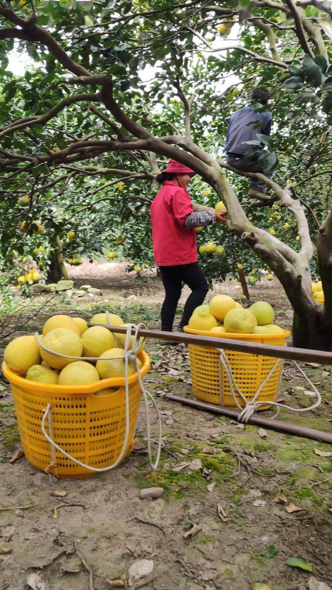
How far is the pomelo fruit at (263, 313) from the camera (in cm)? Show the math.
Edges: (256, 302), (269, 324)
True size ~ 17.8 cm
Size in the image = sqrt((269 - 256)**2 + (324 - 302)**2) = 26 px
Focal length ~ 400 px
Distance from the camera = focal length * true size / size in the image = 400 * 17.8 / 26 = 273.8 cm
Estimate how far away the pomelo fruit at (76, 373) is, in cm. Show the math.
Edges: (58, 377), (99, 377)
True size ~ 18.5 cm
Size in the image = 99 - 58 = 41 px
Distance from the camera = focal length * true size / size in the image = 400 * 18.5 / 41 = 180.5 cm
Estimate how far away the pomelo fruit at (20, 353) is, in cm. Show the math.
Edges: (22, 335), (22, 376)
True size ~ 19.5 cm
Size in the image = 376 - 335 = 41 px
Distance from the camera = focal length * true size / size in the image = 400 * 19.5 / 41 = 190.2 cm
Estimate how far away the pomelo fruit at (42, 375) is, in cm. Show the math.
Edges: (27, 371), (58, 379)
True size ~ 14.9 cm
Size in the image = sqrt((58 - 27)**2 + (379 - 371)**2) = 32 px
Distance from the camera = focal length * true size / size in the image = 400 * 14.9 / 32 = 186.2 cm
